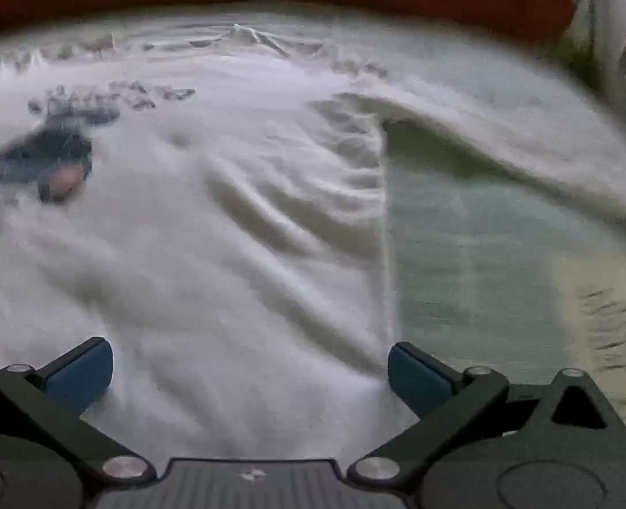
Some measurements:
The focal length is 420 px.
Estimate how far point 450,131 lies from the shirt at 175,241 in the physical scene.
19.4 cm

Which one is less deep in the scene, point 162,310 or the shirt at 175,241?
Point 162,310

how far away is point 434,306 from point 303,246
6.3 cm

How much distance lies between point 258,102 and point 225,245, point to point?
14.6 cm

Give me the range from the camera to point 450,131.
27.2 cm

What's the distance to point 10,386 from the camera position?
6.9 cm

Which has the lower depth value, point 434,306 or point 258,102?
Point 434,306

